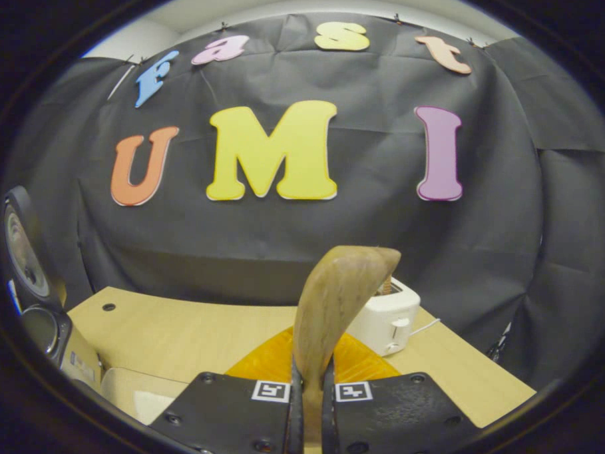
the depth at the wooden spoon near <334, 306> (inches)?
About 3.1 in
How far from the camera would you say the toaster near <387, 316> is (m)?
About 0.322 m
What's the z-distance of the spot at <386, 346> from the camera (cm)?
About 32.6 cm
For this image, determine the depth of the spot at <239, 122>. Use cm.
About 54.3 cm
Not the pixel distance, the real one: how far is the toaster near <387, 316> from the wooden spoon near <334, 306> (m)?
About 0.308 m
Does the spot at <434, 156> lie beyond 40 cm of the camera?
Yes
